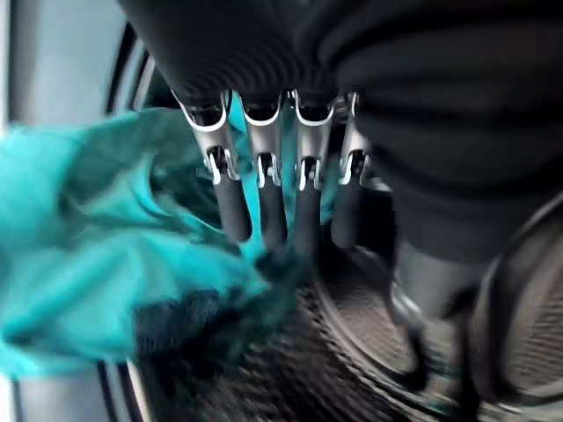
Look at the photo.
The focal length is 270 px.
Prompt: checking depth order, the spot at 376,25 or the spot at 63,25 nearer the camera?
Response: the spot at 376,25

Prompt: checking depth order, the spot at 310,61 or the spot at 442,274 nearer the camera?
Response: the spot at 310,61

Prompt: checking depth order, the spot at 263,156 or the spot at 363,251 nearer the camera?
Response: the spot at 263,156

Prompt: How far is the spot at 536,278 from where the picture was taken? Round it.
Response: 10 centimeters

